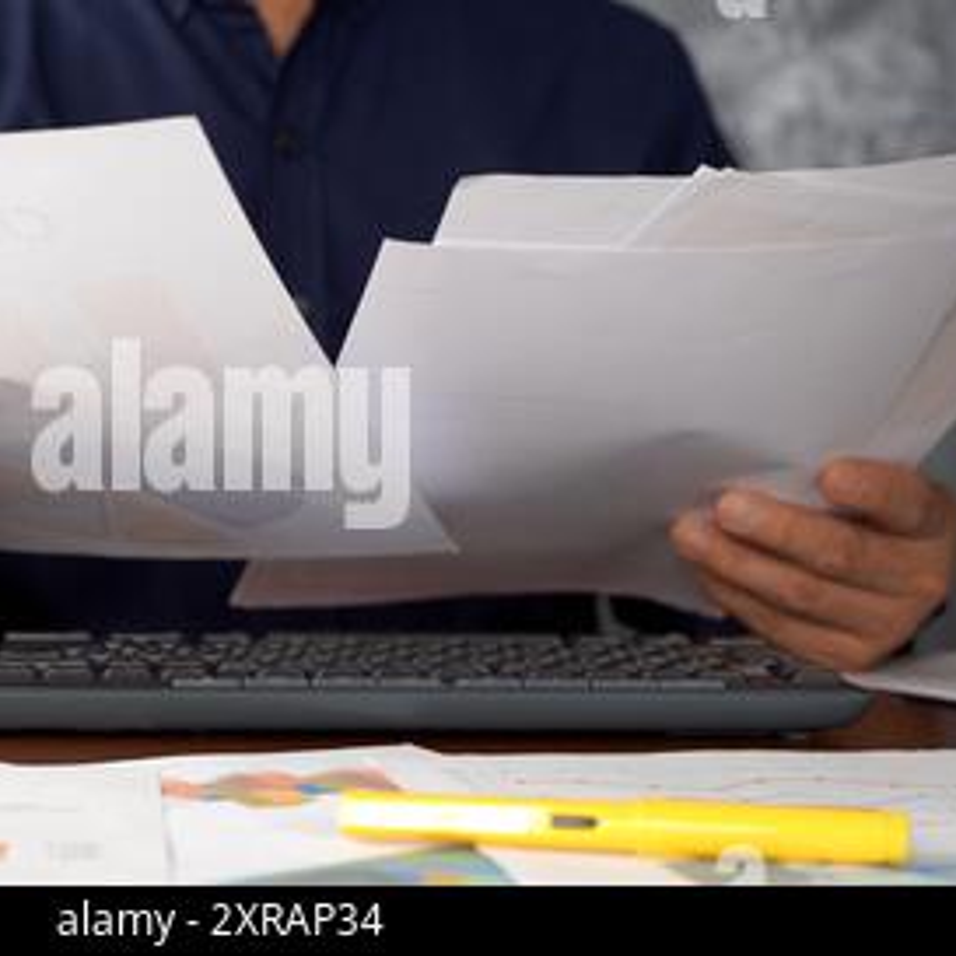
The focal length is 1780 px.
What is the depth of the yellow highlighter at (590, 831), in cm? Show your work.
Edge pixels: (338, 813), (913, 839)
Physical size ≈ 13.1 cm
Apparent size = √((913 - 338)² + (839 - 813)²) = 576 px
Depth = focal length · physical size / apparent size = 1780 · 13.1 / 576 = 40.5 cm
